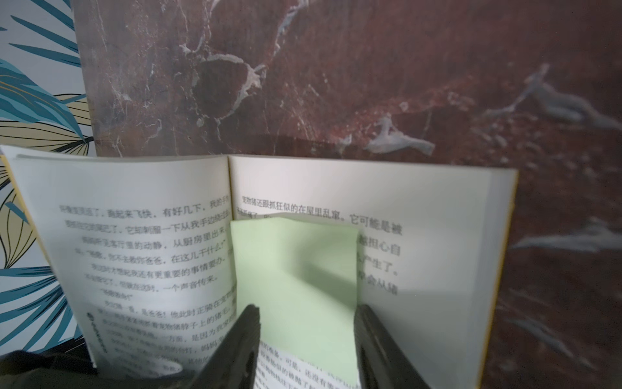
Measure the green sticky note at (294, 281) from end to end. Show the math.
Actual size: about 7.4 cm
Opposite edges: (294, 220), (294, 355)
Apparent size = 355 - 220 = 135 px
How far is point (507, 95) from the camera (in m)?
0.065
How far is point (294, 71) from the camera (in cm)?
11.3
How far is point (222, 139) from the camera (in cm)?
16.4
